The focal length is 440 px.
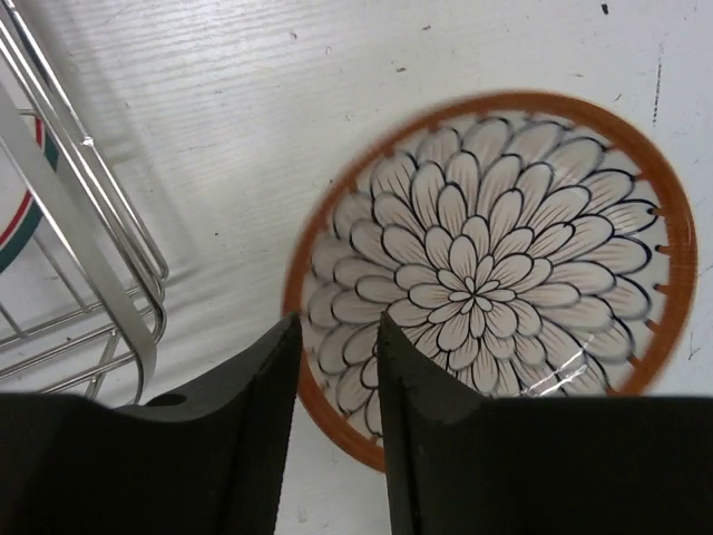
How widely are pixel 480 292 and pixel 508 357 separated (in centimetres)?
4.4

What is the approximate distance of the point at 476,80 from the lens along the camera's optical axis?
0.711 feet

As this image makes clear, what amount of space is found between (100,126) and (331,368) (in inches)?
6.43

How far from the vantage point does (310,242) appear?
0.740 ft

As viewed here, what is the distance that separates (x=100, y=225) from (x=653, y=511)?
9.11 inches

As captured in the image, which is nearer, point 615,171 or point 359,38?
point 359,38

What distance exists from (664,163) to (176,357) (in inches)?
11.37

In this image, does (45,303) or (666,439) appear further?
(45,303)

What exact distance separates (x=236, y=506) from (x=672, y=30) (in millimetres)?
294

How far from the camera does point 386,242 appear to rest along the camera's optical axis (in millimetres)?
228

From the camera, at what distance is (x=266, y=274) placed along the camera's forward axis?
0.23m

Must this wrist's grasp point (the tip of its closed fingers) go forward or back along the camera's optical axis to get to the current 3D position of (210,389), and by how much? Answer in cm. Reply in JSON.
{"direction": "back", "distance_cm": 6.7}

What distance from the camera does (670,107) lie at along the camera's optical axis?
0.24 meters

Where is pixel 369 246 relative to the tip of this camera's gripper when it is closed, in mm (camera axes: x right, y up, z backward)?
(13, 31, -79)

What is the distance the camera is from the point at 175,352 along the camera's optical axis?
9.16 inches

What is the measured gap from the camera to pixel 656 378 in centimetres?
27.7

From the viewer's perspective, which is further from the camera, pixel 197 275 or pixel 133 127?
pixel 197 275

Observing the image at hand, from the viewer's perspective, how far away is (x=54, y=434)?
3.5cm

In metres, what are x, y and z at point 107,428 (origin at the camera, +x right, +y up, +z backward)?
(-0.024, -0.015, -0.041)

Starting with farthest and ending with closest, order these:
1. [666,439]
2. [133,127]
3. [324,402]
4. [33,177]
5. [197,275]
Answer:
[324,402] > [197,275] > [133,127] > [33,177] > [666,439]

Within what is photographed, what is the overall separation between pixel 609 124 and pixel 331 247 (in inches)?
6.35

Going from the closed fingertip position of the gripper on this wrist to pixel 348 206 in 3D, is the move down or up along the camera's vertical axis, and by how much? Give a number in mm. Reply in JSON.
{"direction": "up", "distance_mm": 51}

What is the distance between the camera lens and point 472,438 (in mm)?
42

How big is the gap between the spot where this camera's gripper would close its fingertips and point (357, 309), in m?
0.09

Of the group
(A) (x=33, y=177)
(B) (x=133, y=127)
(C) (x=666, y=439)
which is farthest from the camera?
(B) (x=133, y=127)

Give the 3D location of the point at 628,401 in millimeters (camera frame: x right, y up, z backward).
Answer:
(21, -10, -34)

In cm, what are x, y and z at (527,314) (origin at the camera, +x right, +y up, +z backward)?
(9.8, -2.3, -24.9)
